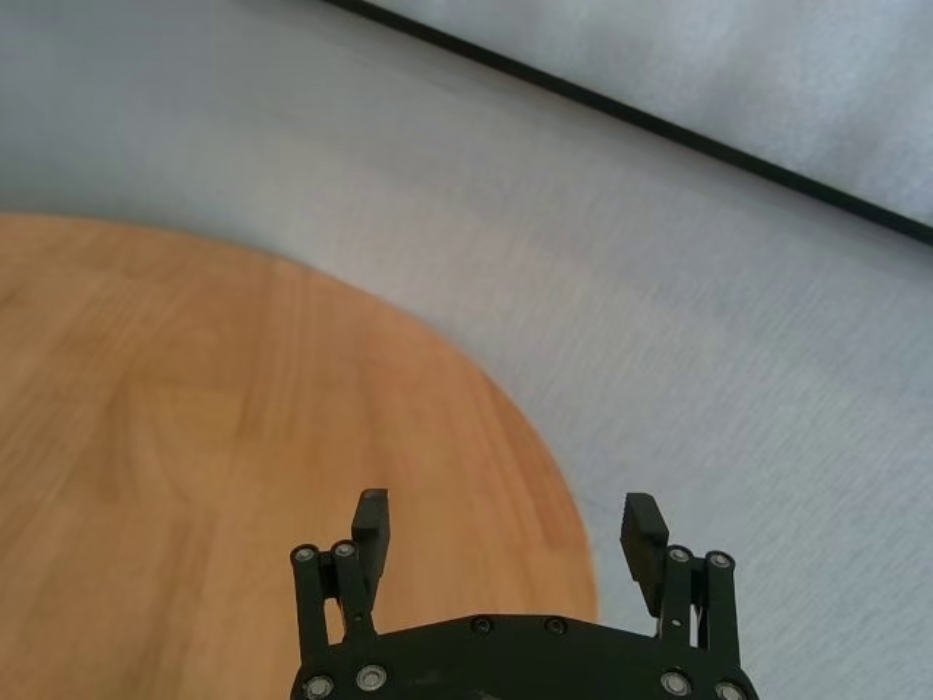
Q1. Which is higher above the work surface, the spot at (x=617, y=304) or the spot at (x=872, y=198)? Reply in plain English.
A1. The spot at (x=872, y=198) is higher.

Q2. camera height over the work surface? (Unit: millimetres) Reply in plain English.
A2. It's 254 millimeters up.

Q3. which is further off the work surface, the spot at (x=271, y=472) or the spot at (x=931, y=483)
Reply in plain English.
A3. It's the spot at (x=931, y=483).

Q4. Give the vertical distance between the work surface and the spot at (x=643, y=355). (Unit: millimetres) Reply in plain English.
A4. Its height is 59 millimeters.

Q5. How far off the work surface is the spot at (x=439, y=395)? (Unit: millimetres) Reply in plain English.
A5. Its height is 0 millimeters.

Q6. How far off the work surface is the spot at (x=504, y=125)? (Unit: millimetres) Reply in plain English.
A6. Its height is 199 millimeters.

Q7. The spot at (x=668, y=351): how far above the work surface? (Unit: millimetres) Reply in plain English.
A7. Its height is 72 millimeters.

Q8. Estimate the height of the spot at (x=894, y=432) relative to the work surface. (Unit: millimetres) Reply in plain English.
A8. Its height is 90 millimeters.

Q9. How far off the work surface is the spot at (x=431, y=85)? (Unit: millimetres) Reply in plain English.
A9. It's 207 millimeters up.

